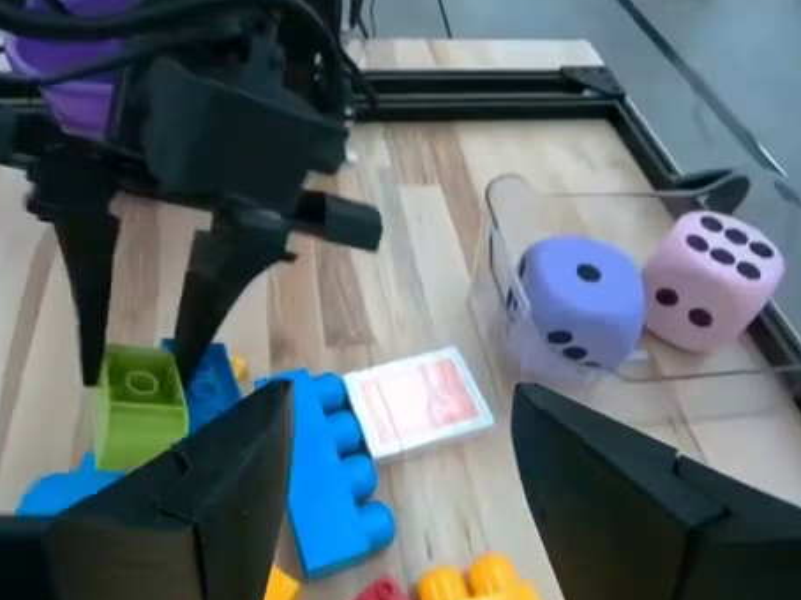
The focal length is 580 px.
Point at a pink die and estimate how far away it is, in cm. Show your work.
Pixel: (708, 288)
Edge pixels: (663, 339), (749, 225)
Span in pixels = sqrt((749 - 663)**2 + (339 - 225)**2) = 143 px
Actual span ~ 10.7 cm
Depth = focal length * actual span / span in pixels = 580 * 10.7 / 143 = 43.4 cm
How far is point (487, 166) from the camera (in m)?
0.597
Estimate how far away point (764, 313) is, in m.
0.475
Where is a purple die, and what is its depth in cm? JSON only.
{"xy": [581, 302], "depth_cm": 38.0}
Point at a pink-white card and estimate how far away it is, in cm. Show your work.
Pixel: (422, 401)
Edge pixels: (359, 418), (474, 384)
Span in pixels = sqrt((474 - 359)**2 + (418 - 384)**2) = 120 px
Actual span ~ 8.7 cm
Depth = focal length * actual span / span in pixels = 580 * 8.7 / 120 = 42.0 cm
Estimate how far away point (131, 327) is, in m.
0.445
